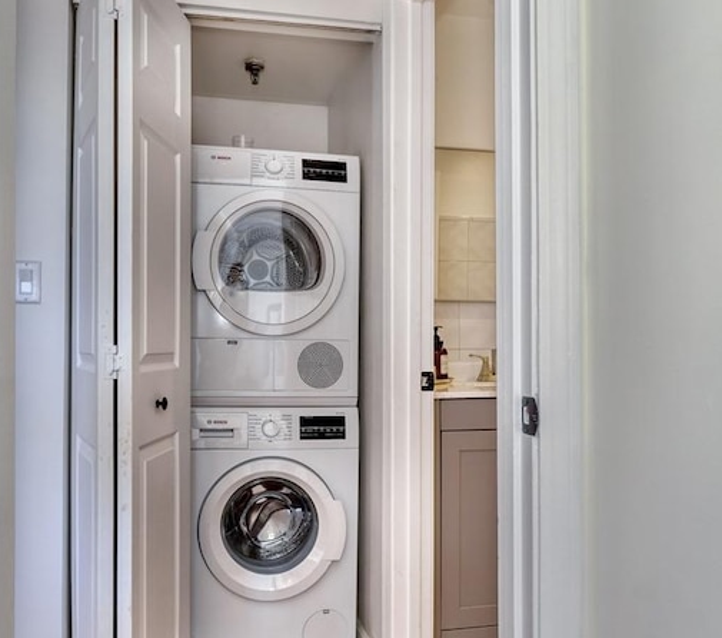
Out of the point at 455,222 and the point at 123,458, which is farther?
the point at 455,222

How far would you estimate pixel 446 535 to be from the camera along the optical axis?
6.42 feet

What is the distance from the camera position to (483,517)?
6.52 ft

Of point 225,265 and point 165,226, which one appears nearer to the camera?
point 165,226

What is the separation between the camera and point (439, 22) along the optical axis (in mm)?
2546

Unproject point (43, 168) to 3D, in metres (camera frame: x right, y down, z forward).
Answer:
(-0.96, -0.46, 1.76)

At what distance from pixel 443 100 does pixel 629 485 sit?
7.05 feet

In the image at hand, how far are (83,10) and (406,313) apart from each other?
50.1 inches

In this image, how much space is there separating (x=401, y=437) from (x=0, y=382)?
131 centimetres

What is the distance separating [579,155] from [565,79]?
118mm

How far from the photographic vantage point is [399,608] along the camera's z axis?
5.99 ft

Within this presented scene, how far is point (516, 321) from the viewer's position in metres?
0.99

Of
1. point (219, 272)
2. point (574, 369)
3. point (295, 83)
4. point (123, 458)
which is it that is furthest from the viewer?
point (295, 83)

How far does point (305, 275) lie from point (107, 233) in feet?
2.74

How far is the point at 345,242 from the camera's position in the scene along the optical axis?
216 cm

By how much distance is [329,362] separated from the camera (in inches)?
84.4

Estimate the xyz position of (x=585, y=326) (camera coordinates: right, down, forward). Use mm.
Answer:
(328, 12, 894)

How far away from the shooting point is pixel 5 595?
2.34ft

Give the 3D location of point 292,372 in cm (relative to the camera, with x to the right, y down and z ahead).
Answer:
(-25, 19, 211)

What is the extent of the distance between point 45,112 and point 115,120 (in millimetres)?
477

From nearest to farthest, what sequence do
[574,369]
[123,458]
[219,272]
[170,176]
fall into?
[574,369] → [123,458] → [170,176] → [219,272]

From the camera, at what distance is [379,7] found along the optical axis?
6.59 feet

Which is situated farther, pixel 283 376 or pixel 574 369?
pixel 283 376
